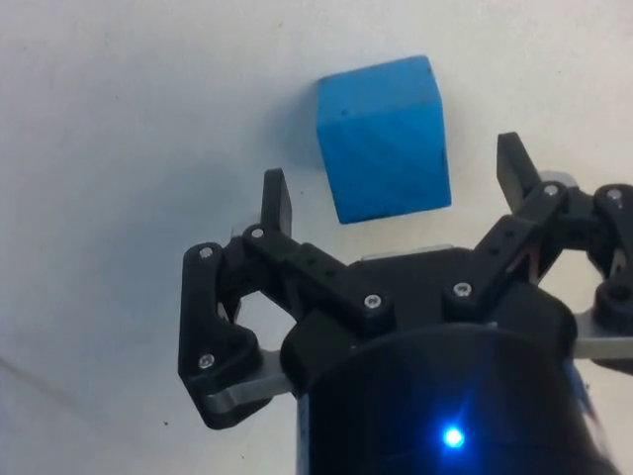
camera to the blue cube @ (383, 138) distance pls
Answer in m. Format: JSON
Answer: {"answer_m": 0.236}
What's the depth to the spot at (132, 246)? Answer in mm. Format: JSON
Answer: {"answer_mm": 341}
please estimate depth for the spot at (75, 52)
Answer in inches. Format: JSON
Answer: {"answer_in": 10.8}
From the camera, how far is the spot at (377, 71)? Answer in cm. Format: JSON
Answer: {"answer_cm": 26.5}
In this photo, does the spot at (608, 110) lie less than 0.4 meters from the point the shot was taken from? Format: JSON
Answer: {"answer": true}
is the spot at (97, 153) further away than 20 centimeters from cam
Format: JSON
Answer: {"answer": true}
